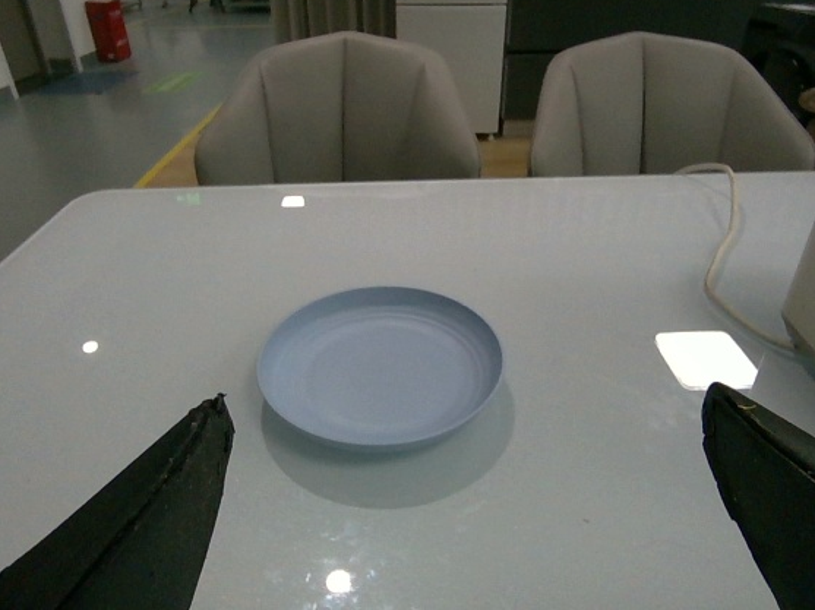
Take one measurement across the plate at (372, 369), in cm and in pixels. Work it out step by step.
Physical size ≈ 19.2 cm
Edges: (258, 368), (501, 368)
Size in the image = 501 − 258 = 243 px
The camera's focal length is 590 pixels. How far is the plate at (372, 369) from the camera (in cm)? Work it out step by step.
Depth = focal length × physical size / size in the image = 590 × 19.2 / 243 = 46.6 cm
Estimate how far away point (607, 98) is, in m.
1.008
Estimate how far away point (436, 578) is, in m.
0.337
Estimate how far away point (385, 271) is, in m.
0.642
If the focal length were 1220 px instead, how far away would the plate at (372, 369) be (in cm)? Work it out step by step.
Depth = focal length × physical size / size in the image = 1220 × 19.2 / 243 = 96.4 cm
